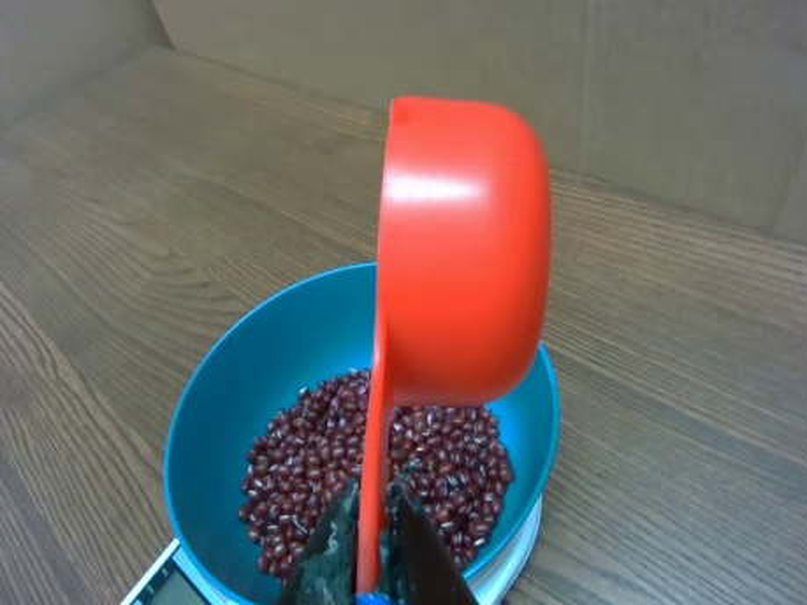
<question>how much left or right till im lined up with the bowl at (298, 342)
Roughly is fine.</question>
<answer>Seen from the wrist camera, the bowl is offset from the fingertips by 50 mm to the left.</answer>
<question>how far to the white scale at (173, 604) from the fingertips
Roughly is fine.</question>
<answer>From the end effector fingertips to the white scale it is 247 mm.</answer>
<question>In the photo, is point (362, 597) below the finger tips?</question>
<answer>Yes.</answer>
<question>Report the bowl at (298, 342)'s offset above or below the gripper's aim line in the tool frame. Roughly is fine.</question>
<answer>In gripper coordinates, the vertical correction needed to align with the bowl at (298, 342) is 69 mm down.</answer>
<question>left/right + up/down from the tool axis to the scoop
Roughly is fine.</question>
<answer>For a straight-on approach to the scoop, shift the end effector 12 mm to the right and 54 mm up.</answer>
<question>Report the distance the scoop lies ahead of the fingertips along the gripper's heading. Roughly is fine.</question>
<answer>The along-axis distance from the fingertips to the scoop works out to 17 mm.</answer>
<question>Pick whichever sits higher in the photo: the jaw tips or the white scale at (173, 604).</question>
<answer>The jaw tips are higher in the photo.</answer>
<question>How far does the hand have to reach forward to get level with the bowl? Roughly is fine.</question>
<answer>The approach depth from the fingertips to the bowl is about 198 mm.</answer>
